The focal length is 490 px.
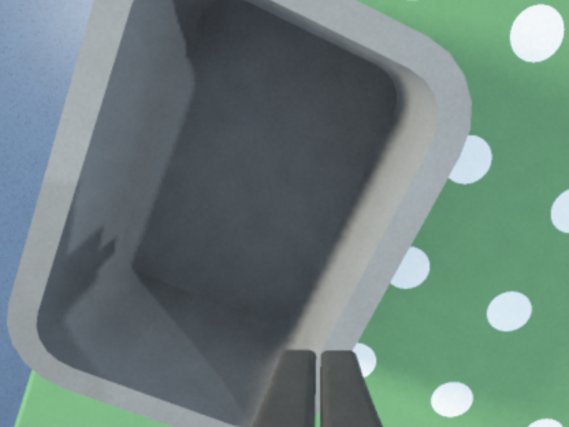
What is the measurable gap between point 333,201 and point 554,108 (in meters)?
0.067

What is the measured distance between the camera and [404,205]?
3.66 inches

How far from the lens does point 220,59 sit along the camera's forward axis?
0.439 ft

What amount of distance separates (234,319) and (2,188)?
37.57 inches

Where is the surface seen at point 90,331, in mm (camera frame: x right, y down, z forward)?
(-46, 28, 120)

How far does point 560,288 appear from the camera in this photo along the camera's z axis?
15.0 cm

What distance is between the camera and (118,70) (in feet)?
0.302

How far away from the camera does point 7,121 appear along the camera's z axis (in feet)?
3.012

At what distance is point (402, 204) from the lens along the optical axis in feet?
0.305

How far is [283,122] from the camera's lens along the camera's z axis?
0.138 metres

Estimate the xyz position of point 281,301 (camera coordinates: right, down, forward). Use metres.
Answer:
(-0.001, 0.028, 0.154)

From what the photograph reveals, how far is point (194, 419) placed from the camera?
11.0 centimetres

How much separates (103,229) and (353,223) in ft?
0.205
